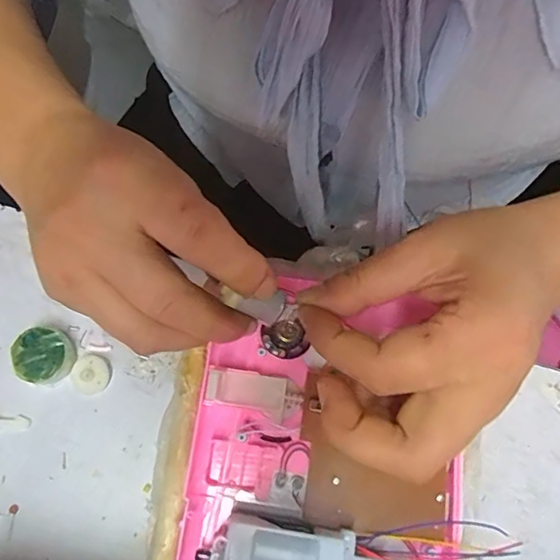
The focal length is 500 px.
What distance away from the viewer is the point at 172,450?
250mm

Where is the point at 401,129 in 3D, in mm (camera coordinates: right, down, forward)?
(55, -69, 236)

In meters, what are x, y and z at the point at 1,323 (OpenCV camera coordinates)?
(-0.176, 0.028, 0.303)

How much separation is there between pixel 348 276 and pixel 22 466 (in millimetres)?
218

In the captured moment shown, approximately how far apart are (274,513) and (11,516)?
0.149 m

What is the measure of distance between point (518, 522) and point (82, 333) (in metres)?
0.276

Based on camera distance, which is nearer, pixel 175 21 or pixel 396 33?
pixel 396 33

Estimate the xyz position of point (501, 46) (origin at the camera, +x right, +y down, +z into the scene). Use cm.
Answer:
(9.1, -9.6, 21.5)

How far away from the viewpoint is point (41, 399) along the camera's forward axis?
11.40 inches

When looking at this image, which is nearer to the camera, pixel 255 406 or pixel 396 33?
pixel 396 33

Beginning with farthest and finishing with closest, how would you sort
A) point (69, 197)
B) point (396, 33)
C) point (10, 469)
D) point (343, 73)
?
point (10, 469) > point (343, 73) > point (396, 33) > point (69, 197)

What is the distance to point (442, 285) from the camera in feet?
0.654

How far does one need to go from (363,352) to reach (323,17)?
0.131 metres

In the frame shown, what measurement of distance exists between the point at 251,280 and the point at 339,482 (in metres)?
0.124

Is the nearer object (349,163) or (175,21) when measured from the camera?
(175,21)

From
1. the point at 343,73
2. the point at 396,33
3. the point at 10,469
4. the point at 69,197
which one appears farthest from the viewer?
the point at 10,469

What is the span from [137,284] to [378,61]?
14.8cm

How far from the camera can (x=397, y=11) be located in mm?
198

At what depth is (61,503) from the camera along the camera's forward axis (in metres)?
0.273

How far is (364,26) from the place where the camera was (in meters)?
0.226

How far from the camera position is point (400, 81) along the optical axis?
0.716ft

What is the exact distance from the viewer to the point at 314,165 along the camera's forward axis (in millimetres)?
275

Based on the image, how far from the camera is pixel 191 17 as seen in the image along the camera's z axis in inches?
9.56
